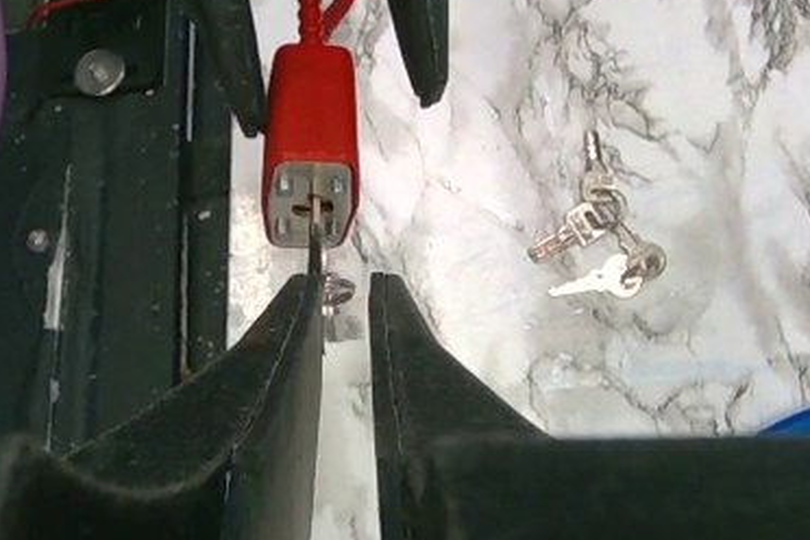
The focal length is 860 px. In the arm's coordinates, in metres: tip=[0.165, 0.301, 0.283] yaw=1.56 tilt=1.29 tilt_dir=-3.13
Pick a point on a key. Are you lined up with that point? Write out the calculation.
Key: at (584, 225)
Spot straight below the gripper: (419, 457)
Error right in the picture: about 0.087 m
Error up in the picture: about 0.110 m
Picture right, in the arm's axes = (cos(yaw), sin(yaw)) = (cos(1.56), sin(1.56)) = (0.011, 1.000)
Picture up, in the arm's axes = (-sin(yaw), cos(yaw)) = (-1.000, 0.011)
Move = error right * picture right + error up * picture up = 0.087 * (0.011, 1.000) + 0.110 * (-1.000, 0.011) = (-0.109, 0.088) m
New position = tip + move = (0.165, 0.301) + (-0.109, 0.088) = (0.056, 0.389) m
Length of the move = sqrt((-0.109)^2 + 0.088^2) = 0.140 m
Lined up (within 0.02 m)? 0.140 >= 0.02, so no
